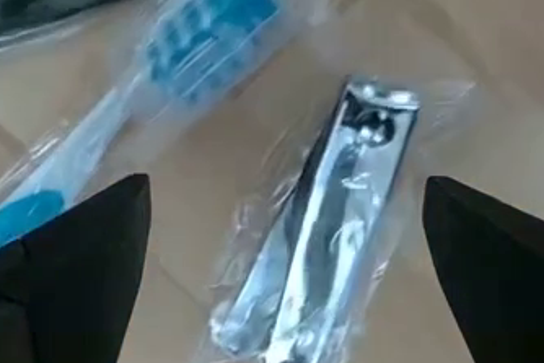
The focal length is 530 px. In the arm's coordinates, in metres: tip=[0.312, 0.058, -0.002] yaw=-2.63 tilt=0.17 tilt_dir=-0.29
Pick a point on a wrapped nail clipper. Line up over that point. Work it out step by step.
Wrapped nail clipper: pixel (320, 243)
Where the gripper would land: (290, 177)
Gap right in the image: about 0.007 m
Gap up in the image: about -0.016 m
Image right, in the arm's axes = (cos(yaw), sin(yaw)) = (cos(-2.63), sin(-2.63)) = (-0.872, -0.490)
Image up, in the arm's axes = (-sin(yaw), cos(yaw)) = (0.490, -0.872)
Move = gap right * image right + gap up * image up = 0.007 * (-0.872, -0.490) + (-0.016) * (0.490, -0.872) = (-0.014, 0.011) m
New position = tip + move = (0.312, 0.058) + (-0.014, 0.011) = (0.298, 0.069) m
Length of the move = sqrt((-0.014)^2 + 0.011^2) = 0.018 m
Lined up before the move (within 0.02 m)? 0.018 < 0.02, so yes
